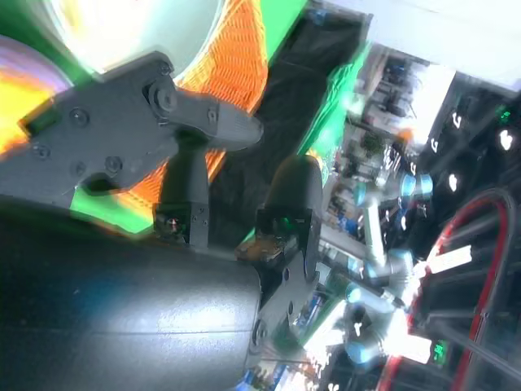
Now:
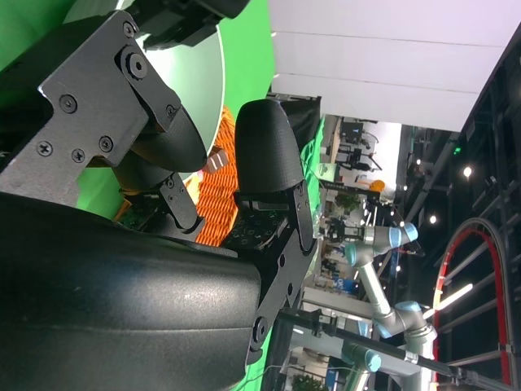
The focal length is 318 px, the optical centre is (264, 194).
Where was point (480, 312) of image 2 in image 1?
[469, 277]
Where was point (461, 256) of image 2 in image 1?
[469, 222]
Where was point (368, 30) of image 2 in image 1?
out of view
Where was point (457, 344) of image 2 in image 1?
[436, 299]
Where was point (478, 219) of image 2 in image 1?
[500, 191]
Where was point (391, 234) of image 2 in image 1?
[405, 181]
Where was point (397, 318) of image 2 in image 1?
[387, 263]
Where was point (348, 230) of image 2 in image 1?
[362, 167]
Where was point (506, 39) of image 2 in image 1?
out of view
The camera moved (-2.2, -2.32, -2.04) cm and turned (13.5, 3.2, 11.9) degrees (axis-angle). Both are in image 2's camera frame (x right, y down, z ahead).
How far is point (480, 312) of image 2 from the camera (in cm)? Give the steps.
In image 1: (469, 277)
Lens distortion: small
Corrected for the turn = (469, 277) rotated by (-13.5, -3.2, -11.9) degrees = (480, 312)
Disparity in x = 480 − 480 = 0 px, too small to triangulate
Estimated depth ≈ 440.9 cm
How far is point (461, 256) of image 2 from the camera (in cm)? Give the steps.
In image 1: (469, 222)
Lens distortion: small
Corrected for the turn = (469, 222) rotated by (-13.5, -3.2, -11.9) degrees = (460, 255)
Disparity in x = 460 − 461 = -1 px, too small to triangulate
Estimated depth ≈ 509.9 cm
